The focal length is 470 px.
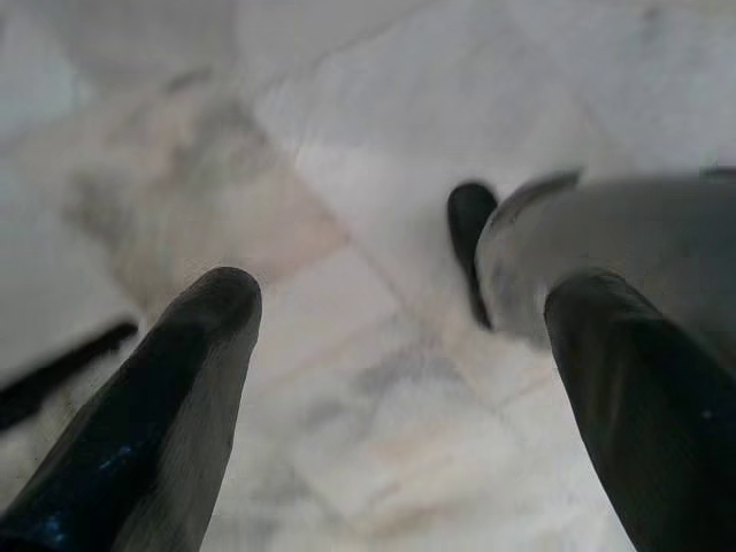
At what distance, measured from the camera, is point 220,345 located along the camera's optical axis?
0.074 m

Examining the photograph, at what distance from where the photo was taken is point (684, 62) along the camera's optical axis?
0.525 meters

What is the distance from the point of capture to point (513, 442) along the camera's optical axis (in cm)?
62.4

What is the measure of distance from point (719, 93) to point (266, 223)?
56.0 centimetres

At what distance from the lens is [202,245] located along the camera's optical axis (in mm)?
605

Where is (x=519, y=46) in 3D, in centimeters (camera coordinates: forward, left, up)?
(53.9, -17.3, 27.3)

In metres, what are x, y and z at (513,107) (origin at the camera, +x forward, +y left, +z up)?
(0.553, -0.170, 0.206)

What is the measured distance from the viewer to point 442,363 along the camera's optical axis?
61.3 cm

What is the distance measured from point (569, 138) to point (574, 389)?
1.769ft

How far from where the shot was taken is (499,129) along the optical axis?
0.559m

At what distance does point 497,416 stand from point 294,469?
0.293m

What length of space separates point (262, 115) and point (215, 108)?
6.2cm

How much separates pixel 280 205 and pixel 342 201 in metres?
0.080

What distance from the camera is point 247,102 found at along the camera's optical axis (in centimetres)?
58.2

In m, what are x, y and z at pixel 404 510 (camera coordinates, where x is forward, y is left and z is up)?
(0.652, -0.046, -0.326)

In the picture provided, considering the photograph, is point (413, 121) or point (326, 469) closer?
point (413, 121)

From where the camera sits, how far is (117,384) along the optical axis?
0.062m

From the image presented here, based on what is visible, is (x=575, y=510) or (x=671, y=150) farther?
(x=575, y=510)

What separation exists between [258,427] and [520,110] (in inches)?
21.30

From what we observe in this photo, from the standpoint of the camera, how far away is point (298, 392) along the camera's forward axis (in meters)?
0.637
